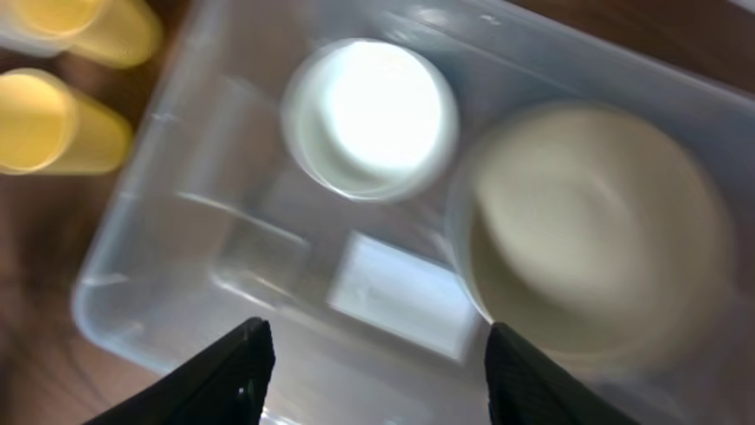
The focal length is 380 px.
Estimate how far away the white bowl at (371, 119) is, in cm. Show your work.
Physical size ≈ 12.6 cm
Opposite edges: (369, 40), (369, 200)
Size in the image = 200 − 40 = 160 px
Distance = focal length × physical size ÷ size in the image = 380 × 12.6 ÷ 160 = 29.9 cm
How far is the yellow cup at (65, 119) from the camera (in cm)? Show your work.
Physical size ≈ 6.6 cm
Opposite edges: (65, 85), (65, 172)
Size in the image = 172 − 85 = 87 px
Distance = focal length × physical size ÷ size in the image = 380 × 6.6 ÷ 87 = 28.8 cm
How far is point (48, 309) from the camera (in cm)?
36.0
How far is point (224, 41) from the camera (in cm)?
24.1
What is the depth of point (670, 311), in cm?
24.5
